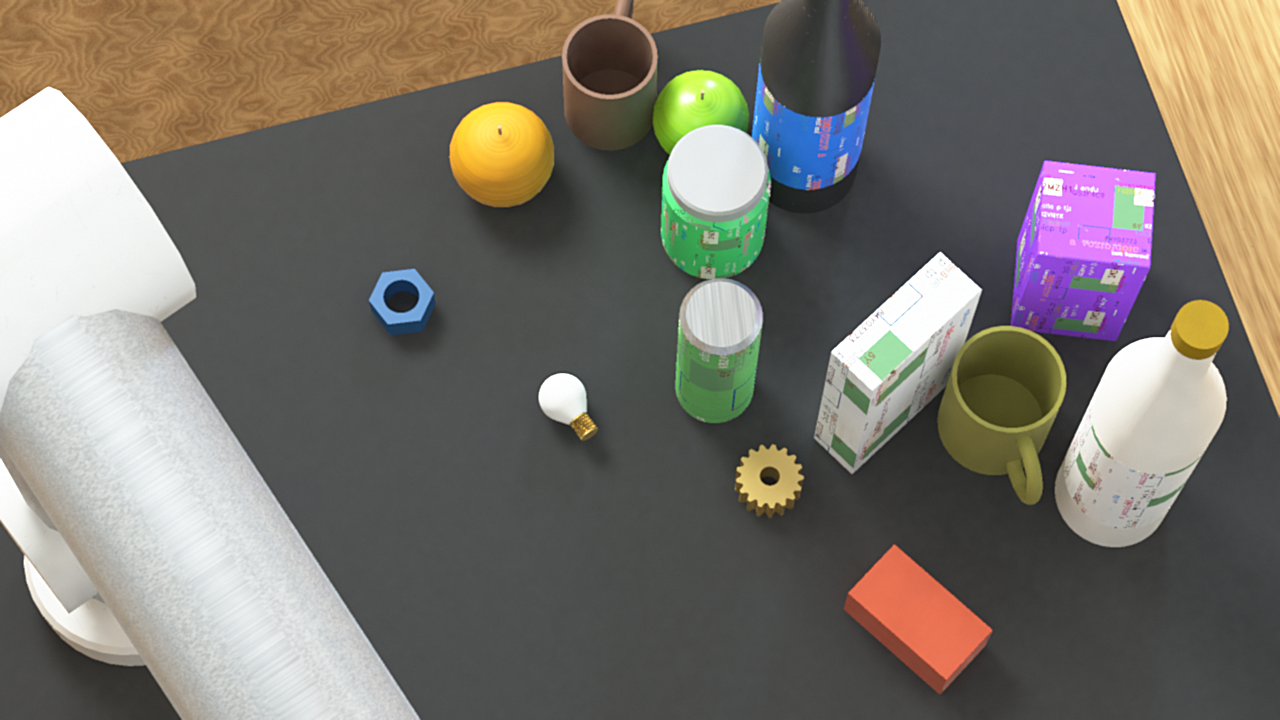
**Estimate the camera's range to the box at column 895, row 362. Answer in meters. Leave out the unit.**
1.67

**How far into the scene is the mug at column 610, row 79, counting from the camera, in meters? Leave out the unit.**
1.91

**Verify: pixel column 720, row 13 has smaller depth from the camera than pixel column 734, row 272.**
no

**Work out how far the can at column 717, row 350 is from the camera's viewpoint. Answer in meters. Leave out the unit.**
1.70

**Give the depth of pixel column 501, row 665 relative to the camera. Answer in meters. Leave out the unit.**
1.76

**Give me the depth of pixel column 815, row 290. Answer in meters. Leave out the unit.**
1.86

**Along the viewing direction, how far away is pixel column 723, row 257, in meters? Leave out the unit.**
1.82

